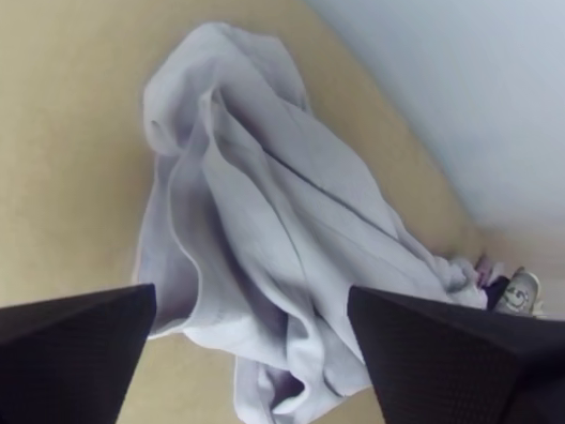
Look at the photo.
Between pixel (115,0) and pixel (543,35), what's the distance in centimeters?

about 48.2 cm

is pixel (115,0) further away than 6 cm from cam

yes

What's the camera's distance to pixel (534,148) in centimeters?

about 59.4 cm

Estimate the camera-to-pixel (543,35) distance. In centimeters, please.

about 34.7 cm

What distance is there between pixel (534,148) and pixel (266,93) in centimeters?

about 64.3 cm

